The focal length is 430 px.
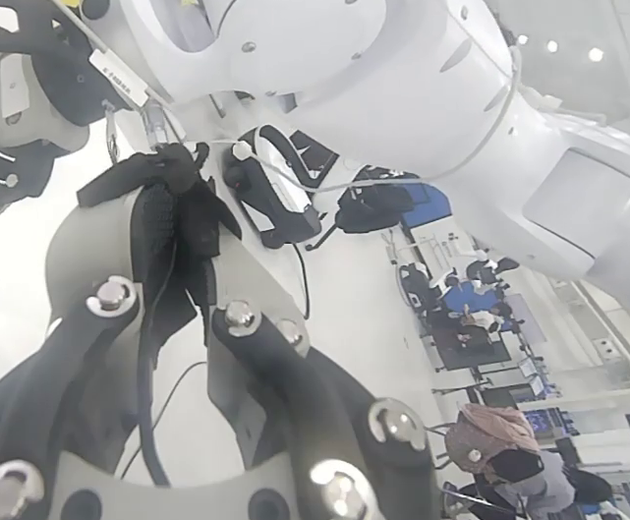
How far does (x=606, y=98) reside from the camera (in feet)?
21.855

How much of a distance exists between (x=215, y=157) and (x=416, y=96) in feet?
7.812

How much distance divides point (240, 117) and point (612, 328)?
5.139 metres

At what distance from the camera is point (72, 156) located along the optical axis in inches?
18.33

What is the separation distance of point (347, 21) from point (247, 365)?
164mm

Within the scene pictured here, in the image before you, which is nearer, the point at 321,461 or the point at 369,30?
the point at 321,461

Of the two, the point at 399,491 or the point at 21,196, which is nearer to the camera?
the point at 399,491

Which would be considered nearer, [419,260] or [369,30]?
[369,30]

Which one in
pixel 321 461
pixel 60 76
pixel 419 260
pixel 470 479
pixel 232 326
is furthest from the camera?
pixel 419 260

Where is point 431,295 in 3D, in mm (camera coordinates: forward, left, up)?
(5965, -1256, -351)

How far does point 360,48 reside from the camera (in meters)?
0.215

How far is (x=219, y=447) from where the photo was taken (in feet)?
5.630

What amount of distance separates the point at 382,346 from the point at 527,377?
2.348m

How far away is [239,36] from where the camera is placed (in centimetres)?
17.5

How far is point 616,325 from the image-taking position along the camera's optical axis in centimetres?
630.0

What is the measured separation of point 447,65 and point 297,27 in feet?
0.300

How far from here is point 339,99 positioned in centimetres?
25.1

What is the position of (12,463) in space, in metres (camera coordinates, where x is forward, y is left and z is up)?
(0.056, 0.042, -0.029)

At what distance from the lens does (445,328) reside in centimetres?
602.0

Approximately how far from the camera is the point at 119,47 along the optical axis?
0.180 metres

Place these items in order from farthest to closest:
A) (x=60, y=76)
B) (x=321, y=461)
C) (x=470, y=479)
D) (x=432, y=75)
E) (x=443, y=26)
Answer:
1. (x=470, y=479)
2. (x=432, y=75)
3. (x=443, y=26)
4. (x=60, y=76)
5. (x=321, y=461)

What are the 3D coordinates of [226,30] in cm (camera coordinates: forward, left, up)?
(17.7, 3.8, 10.0)

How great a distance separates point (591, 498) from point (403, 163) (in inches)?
181.44
